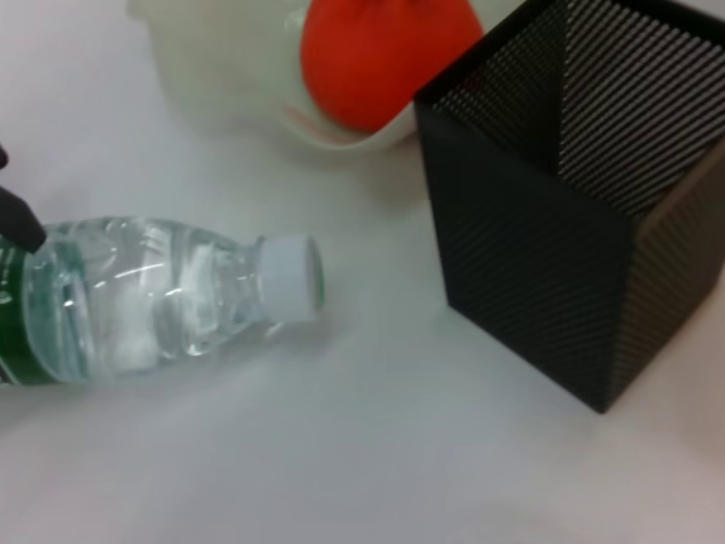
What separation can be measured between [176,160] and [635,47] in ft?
0.731

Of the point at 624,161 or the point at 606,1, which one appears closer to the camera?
the point at 606,1

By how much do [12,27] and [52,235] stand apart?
24.2cm

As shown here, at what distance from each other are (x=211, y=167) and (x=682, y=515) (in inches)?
9.67

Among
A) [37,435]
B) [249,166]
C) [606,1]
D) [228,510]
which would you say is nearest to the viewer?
[606,1]

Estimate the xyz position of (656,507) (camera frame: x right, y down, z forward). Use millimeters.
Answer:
(93, 74, 244)

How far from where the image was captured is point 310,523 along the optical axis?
261mm

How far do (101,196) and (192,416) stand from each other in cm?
13.1

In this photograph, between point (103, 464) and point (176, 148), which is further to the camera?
point (176, 148)

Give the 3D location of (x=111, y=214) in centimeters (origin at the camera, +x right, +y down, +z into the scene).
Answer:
(-11.6, -2.7, 35.9)

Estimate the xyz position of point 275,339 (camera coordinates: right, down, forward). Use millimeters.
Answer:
(-35, 27, 304)

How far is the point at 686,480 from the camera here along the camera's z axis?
0.810 feet

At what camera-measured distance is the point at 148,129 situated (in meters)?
0.388

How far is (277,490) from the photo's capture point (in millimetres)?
270

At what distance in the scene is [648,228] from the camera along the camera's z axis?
17.9cm

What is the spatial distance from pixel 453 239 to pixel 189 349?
0.106 metres

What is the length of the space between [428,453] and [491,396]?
0.031 metres

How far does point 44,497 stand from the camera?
0.286 m

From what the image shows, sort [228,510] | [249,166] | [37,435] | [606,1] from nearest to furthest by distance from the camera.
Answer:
[606,1], [228,510], [37,435], [249,166]

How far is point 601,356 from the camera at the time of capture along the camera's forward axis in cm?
23.2

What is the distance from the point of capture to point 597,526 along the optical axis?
244 mm

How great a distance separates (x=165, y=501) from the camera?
276 mm

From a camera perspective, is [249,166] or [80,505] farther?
[249,166]
